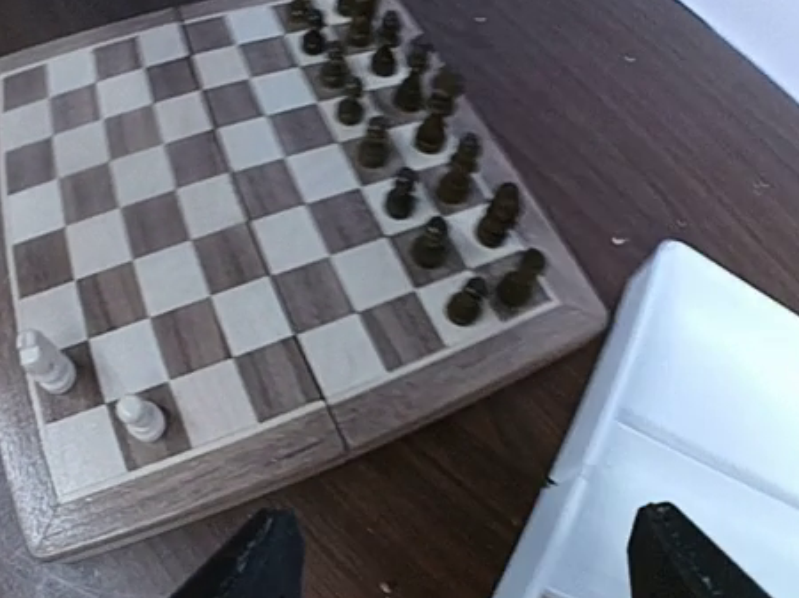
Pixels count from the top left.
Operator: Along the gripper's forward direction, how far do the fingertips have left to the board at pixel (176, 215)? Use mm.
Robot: Estimated 181 mm.
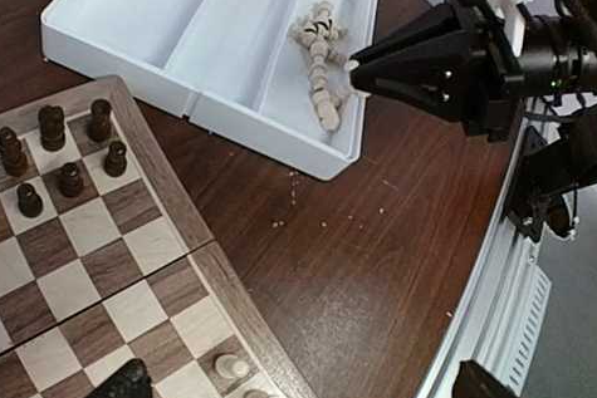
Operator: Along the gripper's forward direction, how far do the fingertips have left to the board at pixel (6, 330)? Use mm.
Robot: Estimated 68 mm.
